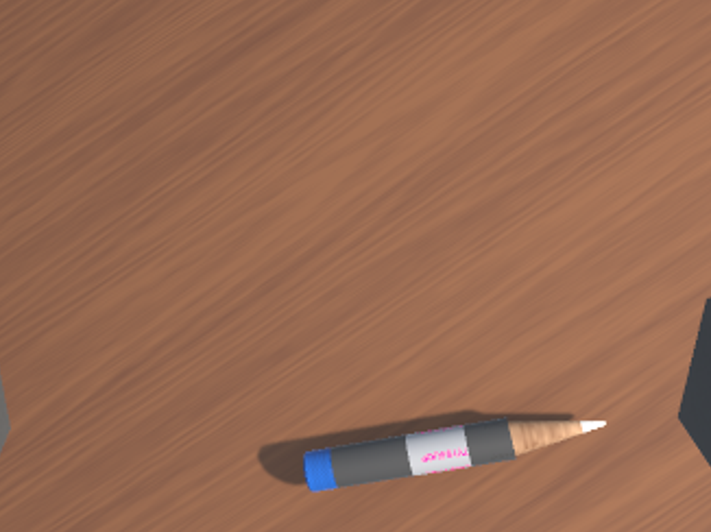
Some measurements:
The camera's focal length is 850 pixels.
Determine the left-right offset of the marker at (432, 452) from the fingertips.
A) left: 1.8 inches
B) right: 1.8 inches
B) right: 1.8 inches
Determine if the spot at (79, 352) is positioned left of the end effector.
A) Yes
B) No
A) Yes
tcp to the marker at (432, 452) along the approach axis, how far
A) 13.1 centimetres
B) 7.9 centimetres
A) 13.1 centimetres
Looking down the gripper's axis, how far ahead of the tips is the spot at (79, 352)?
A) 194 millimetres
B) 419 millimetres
A) 194 millimetres
